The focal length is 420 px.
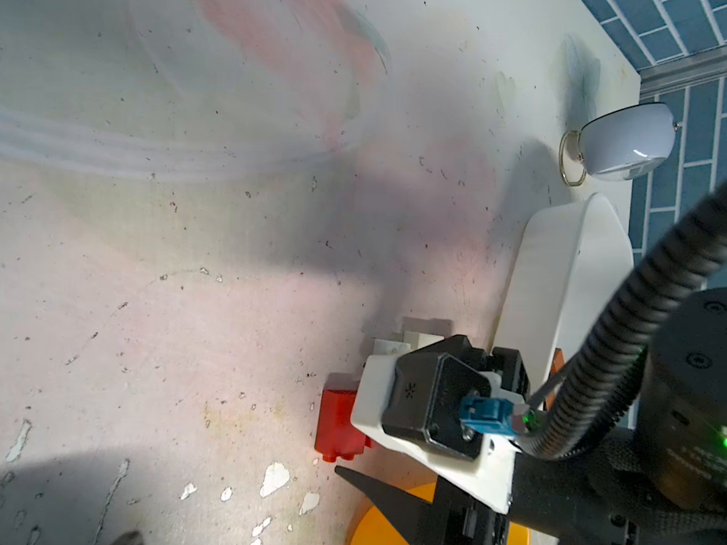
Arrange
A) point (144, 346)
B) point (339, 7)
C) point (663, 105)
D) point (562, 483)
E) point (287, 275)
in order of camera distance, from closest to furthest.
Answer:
point (562, 483)
point (144, 346)
point (287, 275)
point (339, 7)
point (663, 105)

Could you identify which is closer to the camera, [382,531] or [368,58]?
[382,531]

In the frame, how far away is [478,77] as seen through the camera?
39.9 cm

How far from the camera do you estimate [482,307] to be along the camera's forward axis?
0.411 metres

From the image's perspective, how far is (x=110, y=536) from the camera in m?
0.194

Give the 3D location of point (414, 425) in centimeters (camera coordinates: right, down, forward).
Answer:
(1.8, 5.2, 14.8)

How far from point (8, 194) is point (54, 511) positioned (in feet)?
0.429

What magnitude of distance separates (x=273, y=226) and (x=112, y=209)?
85mm

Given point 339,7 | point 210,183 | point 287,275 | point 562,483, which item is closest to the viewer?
point 562,483

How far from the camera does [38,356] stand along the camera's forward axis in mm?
177

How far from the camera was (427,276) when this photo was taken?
354mm

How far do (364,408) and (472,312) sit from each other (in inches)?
10.30

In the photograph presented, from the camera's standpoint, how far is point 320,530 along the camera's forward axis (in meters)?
0.281

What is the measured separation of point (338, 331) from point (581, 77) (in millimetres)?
471

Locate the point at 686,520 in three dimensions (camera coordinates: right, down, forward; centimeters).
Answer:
(9.8, 7.0, 12.6)

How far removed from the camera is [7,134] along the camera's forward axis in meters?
0.172

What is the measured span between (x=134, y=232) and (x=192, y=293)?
40 mm

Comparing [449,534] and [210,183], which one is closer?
[449,534]

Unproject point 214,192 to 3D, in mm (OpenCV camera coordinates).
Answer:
(-81, -39, 230)

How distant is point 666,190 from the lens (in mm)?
723

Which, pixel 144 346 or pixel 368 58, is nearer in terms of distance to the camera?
pixel 144 346

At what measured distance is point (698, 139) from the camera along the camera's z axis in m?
0.700

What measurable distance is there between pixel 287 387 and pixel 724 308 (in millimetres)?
213
